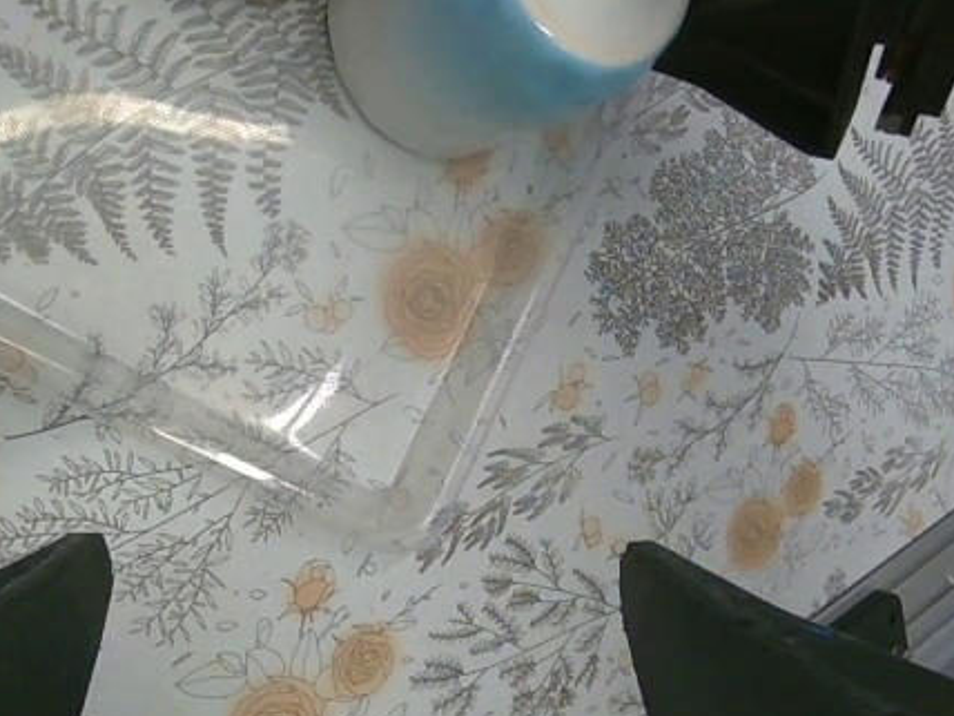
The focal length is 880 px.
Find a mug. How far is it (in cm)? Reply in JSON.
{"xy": [484, 25], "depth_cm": 24.0}
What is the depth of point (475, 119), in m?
0.275
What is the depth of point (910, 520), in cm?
49.8
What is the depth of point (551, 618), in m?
0.382
